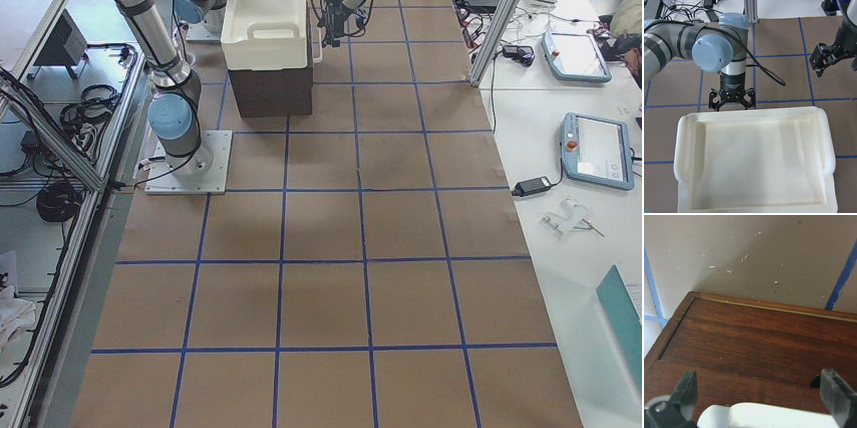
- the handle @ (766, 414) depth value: 14.3 cm
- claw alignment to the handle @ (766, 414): Right 0.5 cm and down 2.2 cm
